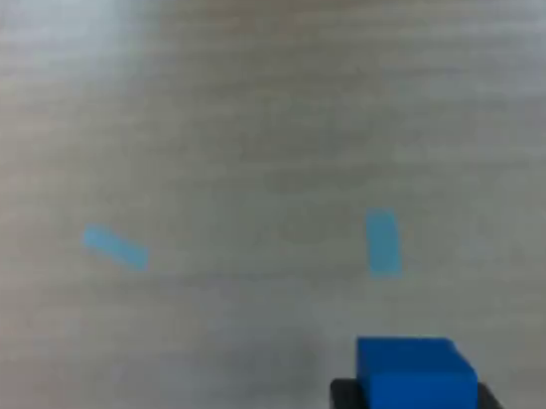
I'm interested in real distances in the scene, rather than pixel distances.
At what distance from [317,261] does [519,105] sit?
0.276 feet

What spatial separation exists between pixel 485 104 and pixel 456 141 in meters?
0.015

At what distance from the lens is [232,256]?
21.2 cm

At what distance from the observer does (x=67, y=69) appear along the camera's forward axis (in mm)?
197

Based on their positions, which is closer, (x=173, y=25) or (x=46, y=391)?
(x=173, y=25)

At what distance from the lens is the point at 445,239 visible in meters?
0.208

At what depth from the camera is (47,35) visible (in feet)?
0.640

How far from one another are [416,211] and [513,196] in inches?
1.28

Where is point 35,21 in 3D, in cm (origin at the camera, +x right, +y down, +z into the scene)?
(-7.4, -5.7, 19.4)

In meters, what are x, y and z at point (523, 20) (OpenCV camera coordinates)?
(0.078, -0.057, 0.190)

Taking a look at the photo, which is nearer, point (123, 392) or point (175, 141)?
point (175, 141)

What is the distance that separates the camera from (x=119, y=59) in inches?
7.72

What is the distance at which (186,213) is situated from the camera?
8.20 inches

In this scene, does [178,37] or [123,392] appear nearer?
[178,37]

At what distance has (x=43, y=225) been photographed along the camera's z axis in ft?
0.691

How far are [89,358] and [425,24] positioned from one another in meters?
0.163

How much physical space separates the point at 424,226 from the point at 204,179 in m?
0.077

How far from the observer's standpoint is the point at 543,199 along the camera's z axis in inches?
8.02

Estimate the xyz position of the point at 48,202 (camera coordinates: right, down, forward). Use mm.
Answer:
(-76, -1, 209)

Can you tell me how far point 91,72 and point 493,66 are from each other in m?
0.128

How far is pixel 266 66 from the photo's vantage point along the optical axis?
0.641ft
